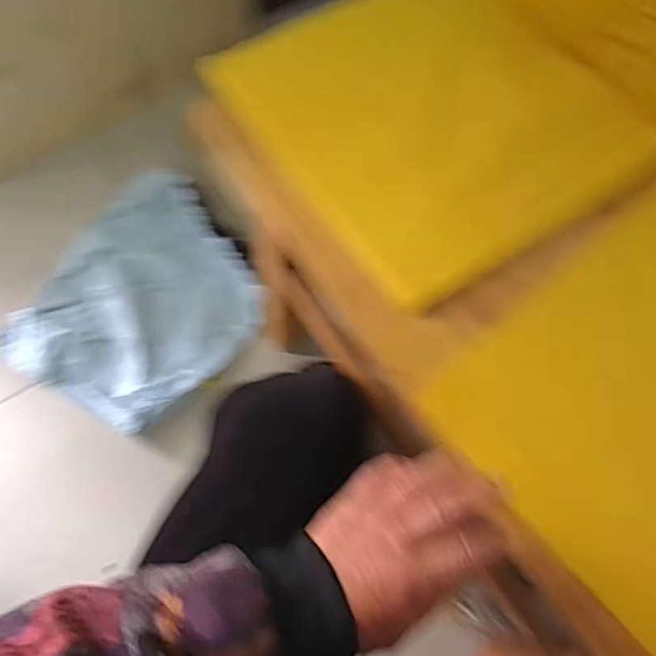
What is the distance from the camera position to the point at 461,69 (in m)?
0.58

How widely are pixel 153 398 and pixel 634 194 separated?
2.207 feet

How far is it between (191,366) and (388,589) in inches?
25.62

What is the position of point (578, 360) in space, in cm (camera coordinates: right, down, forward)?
(19.1, 2.6, 46.6)

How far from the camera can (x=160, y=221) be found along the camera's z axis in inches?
39.16

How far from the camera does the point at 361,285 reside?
490 millimetres

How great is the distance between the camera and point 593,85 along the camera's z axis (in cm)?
57.0

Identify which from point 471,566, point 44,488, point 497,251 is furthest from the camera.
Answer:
point 44,488

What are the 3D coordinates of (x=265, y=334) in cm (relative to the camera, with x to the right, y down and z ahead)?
(-10.3, 1.2, 95.1)

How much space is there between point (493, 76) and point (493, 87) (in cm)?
1.3

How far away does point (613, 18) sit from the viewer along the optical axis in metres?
0.54

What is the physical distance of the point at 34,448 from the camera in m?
0.89

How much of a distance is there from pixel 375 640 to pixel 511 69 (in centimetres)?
51.4

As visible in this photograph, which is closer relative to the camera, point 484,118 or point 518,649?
point 484,118

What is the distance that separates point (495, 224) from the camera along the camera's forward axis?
50.7cm

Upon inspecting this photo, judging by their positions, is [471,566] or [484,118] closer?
[471,566]

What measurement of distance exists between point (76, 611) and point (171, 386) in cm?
62.2

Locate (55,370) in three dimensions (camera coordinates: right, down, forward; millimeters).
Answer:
(-418, 66, 885)

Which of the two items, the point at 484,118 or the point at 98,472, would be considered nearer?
the point at 484,118

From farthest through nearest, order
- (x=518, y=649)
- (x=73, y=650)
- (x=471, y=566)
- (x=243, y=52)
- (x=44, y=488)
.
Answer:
1. (x=44, y=488)
2. (x=518, y=649)
3. (x=243, y=52)
4. (x=471, y=566)
5. (x=73, y=650)

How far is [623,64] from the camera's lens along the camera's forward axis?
552 mm

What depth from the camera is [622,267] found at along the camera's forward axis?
49.6cm

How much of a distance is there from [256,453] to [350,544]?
16.0cm
